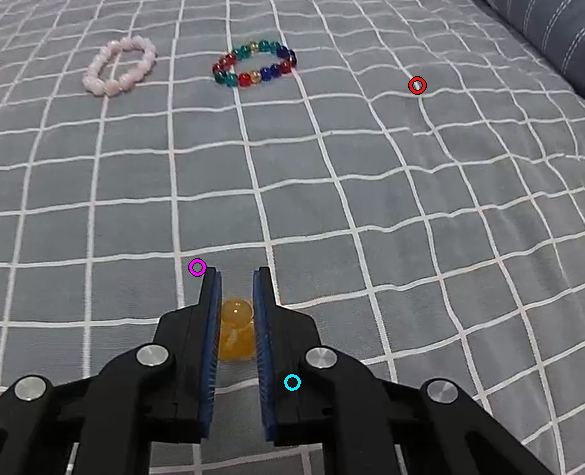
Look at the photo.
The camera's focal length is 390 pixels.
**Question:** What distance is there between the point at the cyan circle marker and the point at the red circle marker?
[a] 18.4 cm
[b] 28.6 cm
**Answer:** [b] 28.6 cm

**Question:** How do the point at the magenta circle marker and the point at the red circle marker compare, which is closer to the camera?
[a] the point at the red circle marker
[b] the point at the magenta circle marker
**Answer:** [b] the point at the magenta circle marker

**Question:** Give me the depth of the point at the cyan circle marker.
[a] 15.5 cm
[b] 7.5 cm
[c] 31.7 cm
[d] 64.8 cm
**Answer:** [b] 7.5 cm

